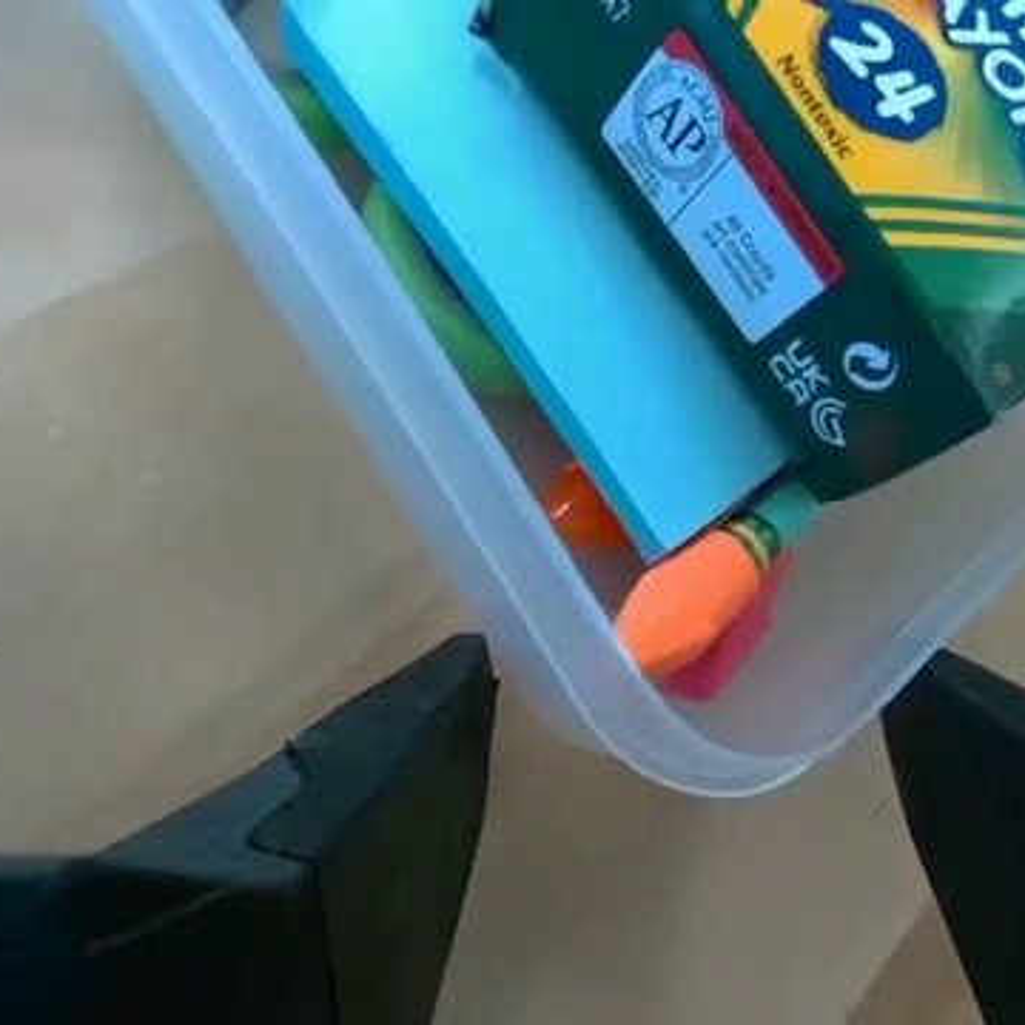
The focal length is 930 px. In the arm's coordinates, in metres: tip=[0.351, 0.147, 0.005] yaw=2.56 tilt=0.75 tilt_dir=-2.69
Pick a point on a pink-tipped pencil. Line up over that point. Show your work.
Pink-tipped pencil: at (687, 605)
Where the gripper would land: (686, 686)
Gap right in the picture ≈ -0.005 m
Gap up in the picture ≈ 0.009 m
Picture right, in the arm's axes = (cos(yaw), sin(yaw)) = (cos(2.56), sin(2.56)) = (-0.836, 0.549)
Picture up, in the arm's axes = (-sin(yaw), cos(yaw)) = (-0.549, -0.836)
Move = gap right × picture right + gap up × picture up = -0.005 × (-0.836, 0.549) + 0.009 × (-0.549, -0.836) = (-0.001, -0.010) m
Goal = tip + move = (0.351, 0.147) + (-0.001, -0.010) = (0.350, 0.137) m
Length of the move = √((-0.001)² + (-0.010)²) = 0.010 m
Lined up to begin with (within 0.02 m)? 0.010 < 0.02, so yes
